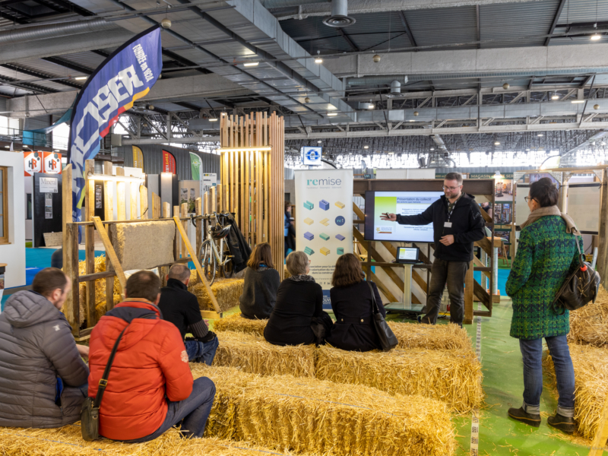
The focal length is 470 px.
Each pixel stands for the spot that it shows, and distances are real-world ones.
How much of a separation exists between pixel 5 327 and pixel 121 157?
58.7ft

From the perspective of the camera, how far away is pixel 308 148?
14448mm

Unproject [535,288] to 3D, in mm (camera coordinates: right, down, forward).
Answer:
(1553, 406, 3210)

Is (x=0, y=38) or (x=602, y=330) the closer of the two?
(x=602, y=330)

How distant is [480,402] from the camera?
366 cm

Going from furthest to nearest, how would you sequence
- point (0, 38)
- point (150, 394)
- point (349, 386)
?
point (0, 38), point (349, 386), point (150, 394)

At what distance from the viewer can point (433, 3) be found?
667 centimetres

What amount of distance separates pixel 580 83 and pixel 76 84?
14.6m

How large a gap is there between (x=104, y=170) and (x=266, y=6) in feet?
11.8

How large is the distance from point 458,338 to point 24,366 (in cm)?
322

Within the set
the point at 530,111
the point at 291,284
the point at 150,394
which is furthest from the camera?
the point at 530,111

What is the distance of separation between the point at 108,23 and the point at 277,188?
12.5ft

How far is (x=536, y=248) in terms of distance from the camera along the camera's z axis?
318cm

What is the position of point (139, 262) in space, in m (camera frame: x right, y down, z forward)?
(-1.85, 0.39, 5.24)

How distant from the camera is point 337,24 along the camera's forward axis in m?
6.29

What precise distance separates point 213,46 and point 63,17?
12.0 feet

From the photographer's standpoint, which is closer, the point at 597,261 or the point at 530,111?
the point at 597,261

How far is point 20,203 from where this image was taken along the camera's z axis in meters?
5.80

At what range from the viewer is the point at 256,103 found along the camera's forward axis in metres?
15.8

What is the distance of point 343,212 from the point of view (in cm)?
648

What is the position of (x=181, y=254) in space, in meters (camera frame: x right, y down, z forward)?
(-1.76, 0.38, 6.69)

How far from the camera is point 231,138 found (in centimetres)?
795

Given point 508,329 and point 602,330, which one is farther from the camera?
point 508,329
